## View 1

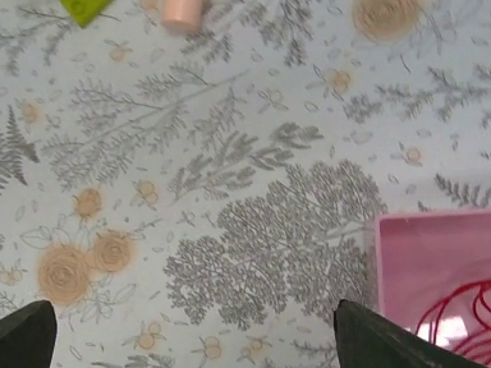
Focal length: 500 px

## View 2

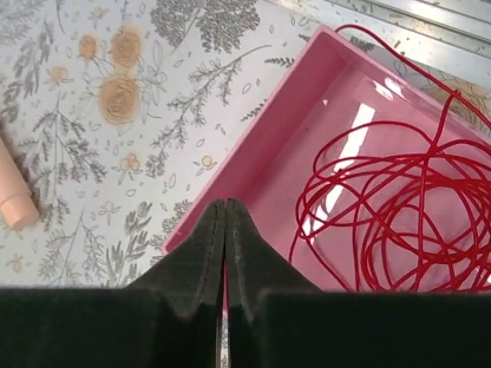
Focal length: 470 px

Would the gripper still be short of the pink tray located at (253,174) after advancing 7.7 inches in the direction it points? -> Nope
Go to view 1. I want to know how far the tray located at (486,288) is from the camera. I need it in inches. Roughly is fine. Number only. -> 12
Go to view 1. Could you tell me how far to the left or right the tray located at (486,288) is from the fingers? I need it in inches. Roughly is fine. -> 7 to the right
